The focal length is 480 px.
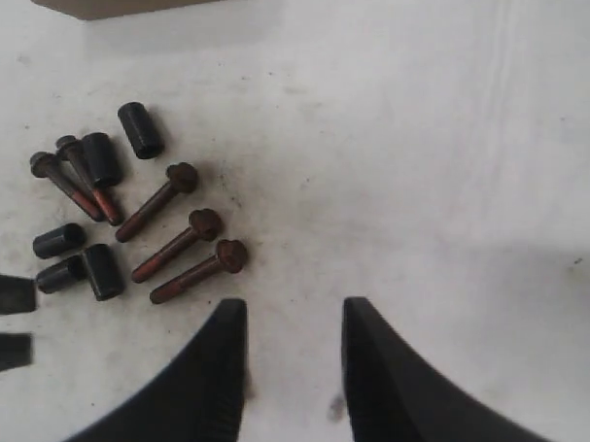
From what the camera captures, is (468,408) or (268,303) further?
(268,303)

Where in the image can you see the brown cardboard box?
(129, 1)

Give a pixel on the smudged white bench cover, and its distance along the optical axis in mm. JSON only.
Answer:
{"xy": [449, 134], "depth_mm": 224}

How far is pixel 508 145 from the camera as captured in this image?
211mm

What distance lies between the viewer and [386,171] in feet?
0.78

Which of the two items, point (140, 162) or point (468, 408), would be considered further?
point (140, 162)

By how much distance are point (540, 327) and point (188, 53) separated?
0.25m

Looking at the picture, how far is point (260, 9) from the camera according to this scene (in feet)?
0.91

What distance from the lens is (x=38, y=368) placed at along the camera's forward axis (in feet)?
1.19

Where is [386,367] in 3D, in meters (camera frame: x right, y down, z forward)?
(0.016, 0.026, 0.086)

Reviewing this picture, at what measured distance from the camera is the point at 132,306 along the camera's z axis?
319 millimetres

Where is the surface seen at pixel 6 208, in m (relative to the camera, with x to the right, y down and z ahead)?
(-0.232, -0.010, 0.388)

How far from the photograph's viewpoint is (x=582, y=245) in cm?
19.7

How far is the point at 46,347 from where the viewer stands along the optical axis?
0.36 metres

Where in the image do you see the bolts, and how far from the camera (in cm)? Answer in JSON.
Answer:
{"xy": [173, 248], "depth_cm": 29.0}

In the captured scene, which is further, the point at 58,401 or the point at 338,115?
the point at 58,401

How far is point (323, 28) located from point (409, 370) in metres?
0.22

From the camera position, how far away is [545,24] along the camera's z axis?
0.20 meters

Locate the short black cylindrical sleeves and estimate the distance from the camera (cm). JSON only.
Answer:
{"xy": [141, 129], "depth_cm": 30.0}

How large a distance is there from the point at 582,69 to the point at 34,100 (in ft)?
1.22

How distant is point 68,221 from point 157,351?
12.2cm
